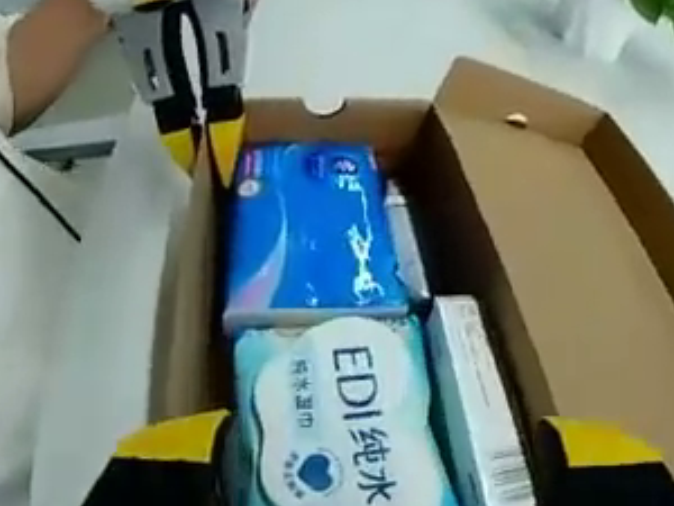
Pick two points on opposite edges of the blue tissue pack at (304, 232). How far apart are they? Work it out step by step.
Physical span ~ 9.5 cm
Opposite edges: (229, 240), (387, 225)
Apparent span = sqrt((387 - 229)**2 + (240 - 225)**2) = 159 px
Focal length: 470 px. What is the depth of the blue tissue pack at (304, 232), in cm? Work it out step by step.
Depth = focal length * physical span / apparent span = 470 * 9.5 / 159 = 28.1 cm
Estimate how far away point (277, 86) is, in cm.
48.3
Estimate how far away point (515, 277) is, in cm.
22.9
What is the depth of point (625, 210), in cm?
33.1
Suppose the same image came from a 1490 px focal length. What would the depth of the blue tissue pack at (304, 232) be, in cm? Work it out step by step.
Depth = focal length * physical span / apparent span = 1490 * 9.5 / 159 = 89.0 cm
